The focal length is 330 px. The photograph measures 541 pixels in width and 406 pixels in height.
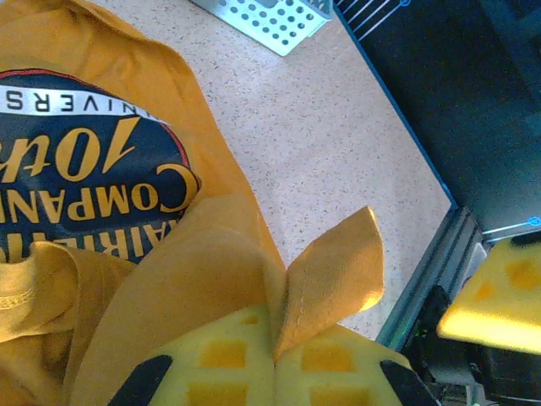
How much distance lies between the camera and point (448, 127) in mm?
566

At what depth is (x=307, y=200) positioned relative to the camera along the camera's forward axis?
1.247 feet

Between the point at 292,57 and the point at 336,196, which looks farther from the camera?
the point at 292,57

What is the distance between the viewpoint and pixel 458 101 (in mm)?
538

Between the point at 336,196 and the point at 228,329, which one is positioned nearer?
the point at 228,329

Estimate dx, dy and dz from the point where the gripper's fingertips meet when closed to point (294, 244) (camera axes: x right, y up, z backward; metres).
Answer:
(0.024, -0.010, -0.256)

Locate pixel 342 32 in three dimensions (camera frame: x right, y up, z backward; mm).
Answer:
(122, 287, -553)

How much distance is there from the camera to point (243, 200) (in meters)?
0.259

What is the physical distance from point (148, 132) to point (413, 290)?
15.42 inches

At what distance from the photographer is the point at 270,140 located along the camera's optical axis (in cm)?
37.7

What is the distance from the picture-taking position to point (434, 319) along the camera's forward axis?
1.378 feet

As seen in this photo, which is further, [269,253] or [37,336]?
[269,253]

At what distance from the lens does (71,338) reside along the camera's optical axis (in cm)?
19.8

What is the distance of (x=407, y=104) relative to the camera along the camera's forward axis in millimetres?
591

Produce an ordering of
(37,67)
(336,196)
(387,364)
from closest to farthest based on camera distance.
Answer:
(387,364) → (37,67) → (336,196)

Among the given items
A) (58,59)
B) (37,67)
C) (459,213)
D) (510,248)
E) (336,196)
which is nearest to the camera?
(510,248)

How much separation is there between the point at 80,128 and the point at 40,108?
28 millimetres

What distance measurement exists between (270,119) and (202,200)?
180 mm

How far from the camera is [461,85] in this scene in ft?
1.723

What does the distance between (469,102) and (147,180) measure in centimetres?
52.8

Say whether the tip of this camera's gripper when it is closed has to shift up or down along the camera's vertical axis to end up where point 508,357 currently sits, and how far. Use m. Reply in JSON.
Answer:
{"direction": "down", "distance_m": 0.112}

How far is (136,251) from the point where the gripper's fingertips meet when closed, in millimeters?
168

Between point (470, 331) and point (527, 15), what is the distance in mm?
521

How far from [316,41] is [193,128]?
28.7cm

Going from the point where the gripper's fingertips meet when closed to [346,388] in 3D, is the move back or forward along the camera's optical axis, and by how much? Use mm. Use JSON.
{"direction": "back", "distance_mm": 35}

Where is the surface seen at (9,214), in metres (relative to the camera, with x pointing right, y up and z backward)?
(-0.155, -0.007, -0.194)

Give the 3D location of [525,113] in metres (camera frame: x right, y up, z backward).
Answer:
(0.384, 0.134, -0.491)
